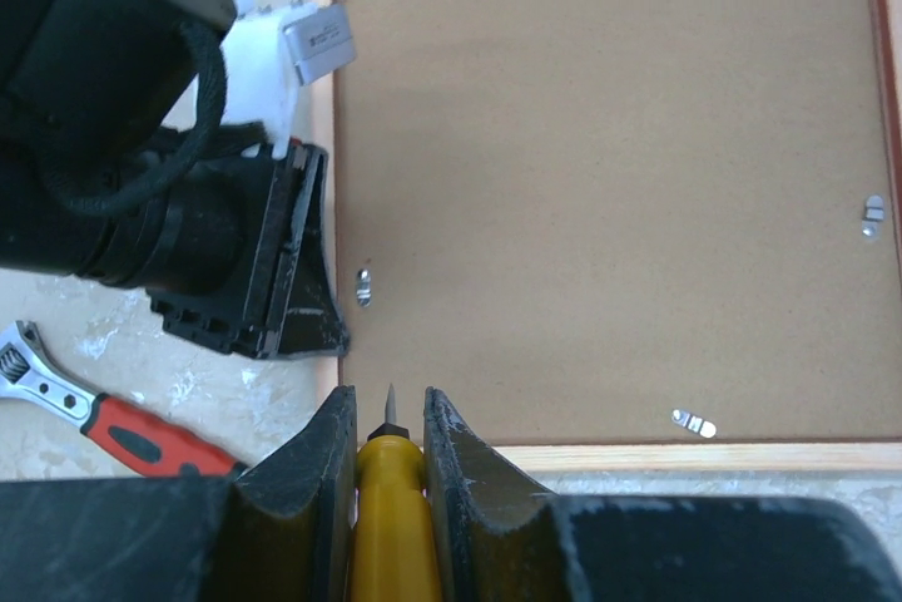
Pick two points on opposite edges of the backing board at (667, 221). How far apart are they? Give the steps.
True size ≈ 29.4 cm
Edges: (337, 221), (860, 221)
Size in the image = 860 - 337 = 523 px
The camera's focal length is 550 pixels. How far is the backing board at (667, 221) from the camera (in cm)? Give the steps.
Depth = focal length * true size / size in the image = 550 * 29.4 / 523 = 30.9 cm
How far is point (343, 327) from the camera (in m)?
0.317
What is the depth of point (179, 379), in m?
0.349
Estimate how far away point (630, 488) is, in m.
0.304
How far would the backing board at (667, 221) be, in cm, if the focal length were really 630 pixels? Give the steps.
Depth = focal length * true size / size in the image = 630 * 29.4 / 523 = 35.4 cm
